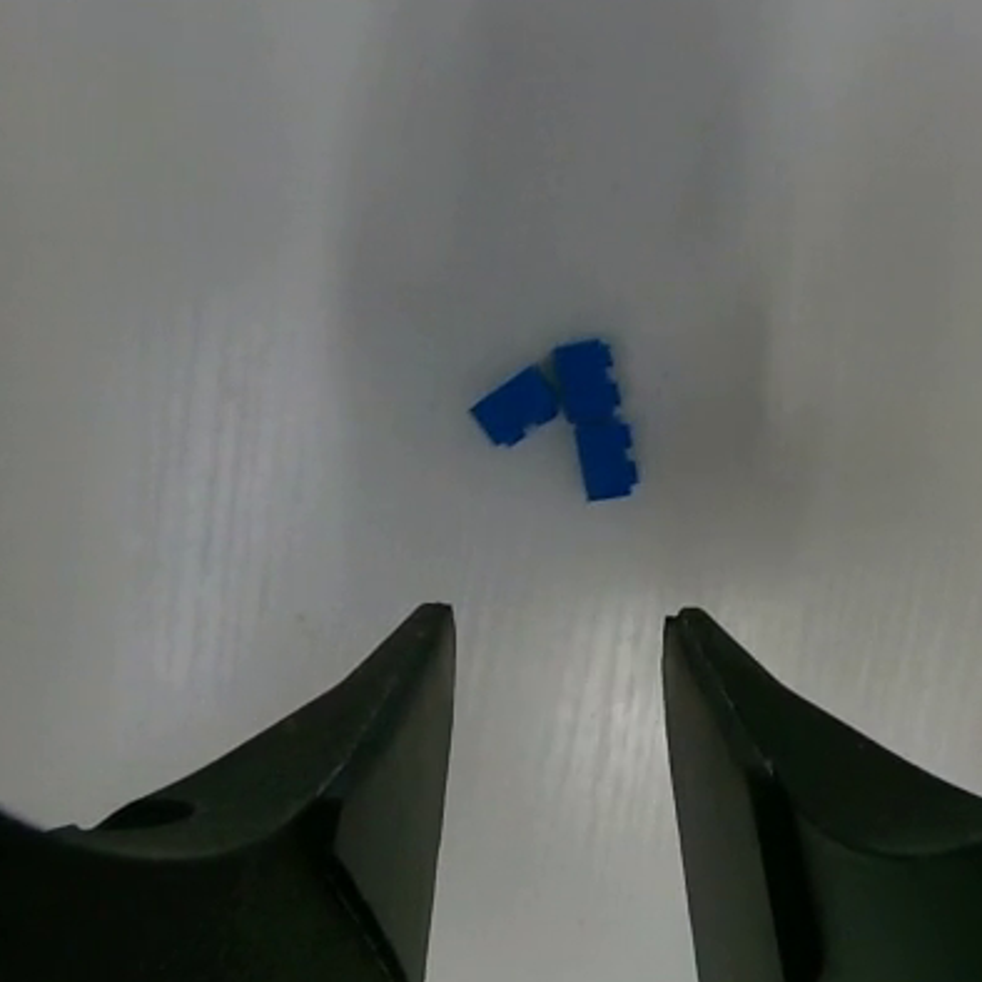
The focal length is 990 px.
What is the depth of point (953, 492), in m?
0.205
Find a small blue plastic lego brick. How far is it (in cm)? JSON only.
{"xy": [519, 405], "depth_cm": 20.1}
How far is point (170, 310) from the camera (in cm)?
20.5
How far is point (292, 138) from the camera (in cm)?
19.6
